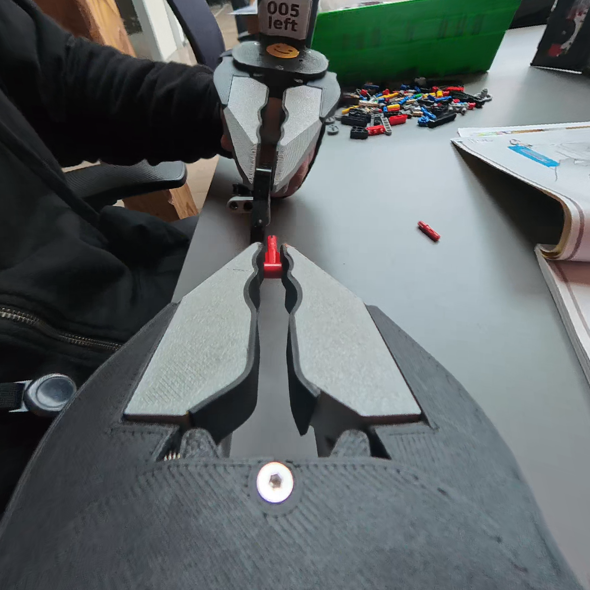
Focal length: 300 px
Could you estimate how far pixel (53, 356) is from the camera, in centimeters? 20.5
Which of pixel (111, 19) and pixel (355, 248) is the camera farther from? pixel (111, 19)
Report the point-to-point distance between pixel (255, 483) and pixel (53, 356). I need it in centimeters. 22.5
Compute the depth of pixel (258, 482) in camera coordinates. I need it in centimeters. 5.2
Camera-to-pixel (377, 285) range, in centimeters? 23.2
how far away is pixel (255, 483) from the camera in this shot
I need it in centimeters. 5.2
